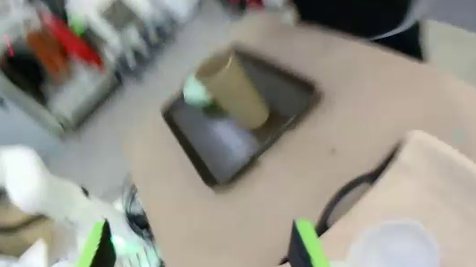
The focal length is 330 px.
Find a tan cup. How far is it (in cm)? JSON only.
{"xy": [222, 75], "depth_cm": 54.5}
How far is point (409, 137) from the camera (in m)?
0.393
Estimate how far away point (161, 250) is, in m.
0.607
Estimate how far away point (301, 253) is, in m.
0.112
